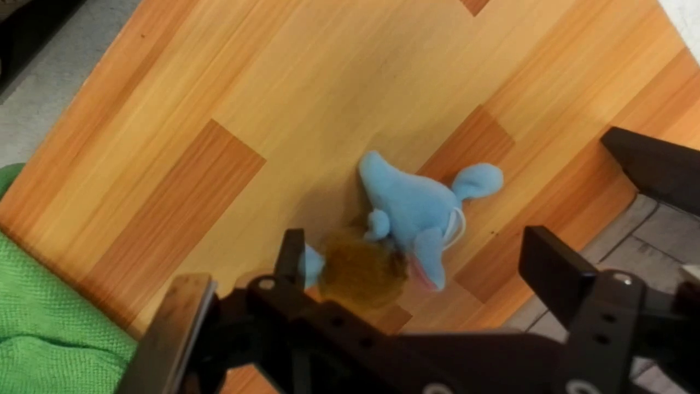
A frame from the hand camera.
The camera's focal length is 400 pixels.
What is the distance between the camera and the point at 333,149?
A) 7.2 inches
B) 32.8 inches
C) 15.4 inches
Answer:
A
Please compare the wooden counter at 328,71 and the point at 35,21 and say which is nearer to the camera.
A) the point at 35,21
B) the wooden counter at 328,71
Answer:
B
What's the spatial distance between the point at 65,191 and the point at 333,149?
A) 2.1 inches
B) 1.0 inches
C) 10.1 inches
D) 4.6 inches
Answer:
D
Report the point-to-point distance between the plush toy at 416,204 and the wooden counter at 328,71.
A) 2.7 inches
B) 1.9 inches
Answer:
A
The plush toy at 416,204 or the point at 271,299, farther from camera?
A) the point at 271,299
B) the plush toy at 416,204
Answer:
B
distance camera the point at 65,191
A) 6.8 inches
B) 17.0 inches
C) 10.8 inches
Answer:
A
